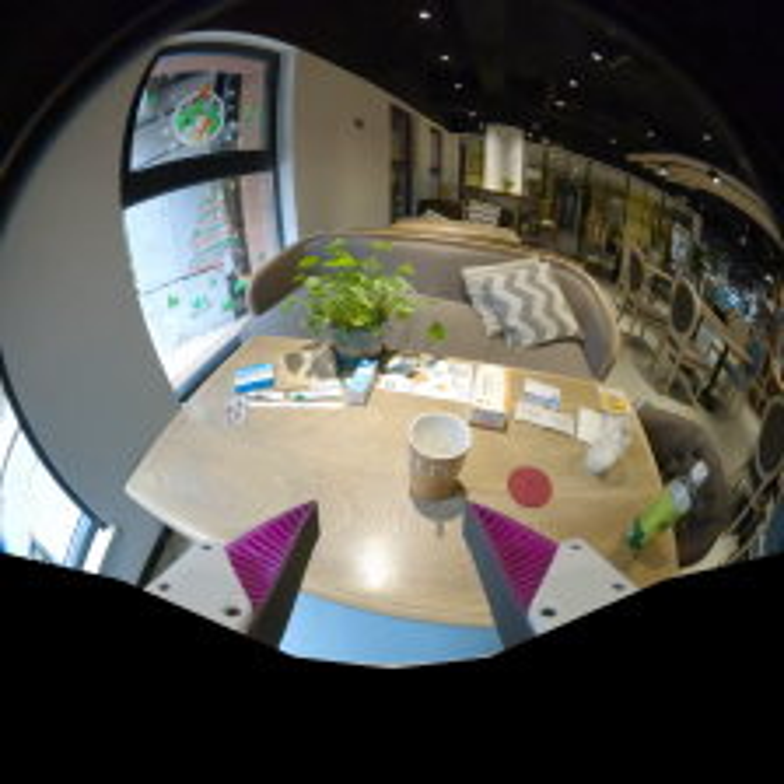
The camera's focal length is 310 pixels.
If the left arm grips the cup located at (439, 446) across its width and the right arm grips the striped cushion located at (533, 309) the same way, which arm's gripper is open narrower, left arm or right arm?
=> left arm
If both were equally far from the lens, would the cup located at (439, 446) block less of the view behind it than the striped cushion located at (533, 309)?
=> yes
